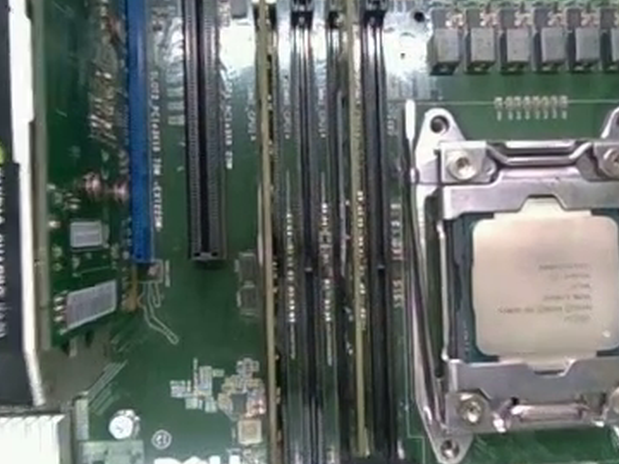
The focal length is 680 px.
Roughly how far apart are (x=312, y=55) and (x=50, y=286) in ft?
0.338

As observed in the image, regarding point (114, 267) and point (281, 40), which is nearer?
point (114, 267)

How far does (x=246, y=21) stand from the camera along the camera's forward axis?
197mm

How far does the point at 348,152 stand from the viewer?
19.6 centimetres

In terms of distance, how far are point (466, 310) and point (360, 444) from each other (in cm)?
4.9

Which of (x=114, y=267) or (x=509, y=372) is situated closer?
(x=114, y=267)

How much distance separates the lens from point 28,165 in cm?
12.6

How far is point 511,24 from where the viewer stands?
198mm

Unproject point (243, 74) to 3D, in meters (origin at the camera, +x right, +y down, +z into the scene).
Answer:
(-0.019, -0.045, 0.197)

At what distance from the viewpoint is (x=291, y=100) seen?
0.640ft

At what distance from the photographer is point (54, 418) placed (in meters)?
0.190

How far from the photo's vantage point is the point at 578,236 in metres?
0.191

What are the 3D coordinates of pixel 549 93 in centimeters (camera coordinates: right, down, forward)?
(7.1, -4.1, 19.9)

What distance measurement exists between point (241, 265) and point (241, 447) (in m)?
0.052

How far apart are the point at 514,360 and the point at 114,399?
0.114 meters

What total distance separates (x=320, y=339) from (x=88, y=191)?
7.9 cm

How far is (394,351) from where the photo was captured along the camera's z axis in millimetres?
196

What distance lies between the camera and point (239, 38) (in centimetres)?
19.7

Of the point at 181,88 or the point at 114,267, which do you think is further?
the point at 181,88

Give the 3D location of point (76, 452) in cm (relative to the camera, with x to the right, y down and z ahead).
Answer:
(-6.6, 6.3, 19.5)

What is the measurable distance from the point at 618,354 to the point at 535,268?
3.6 centimetres
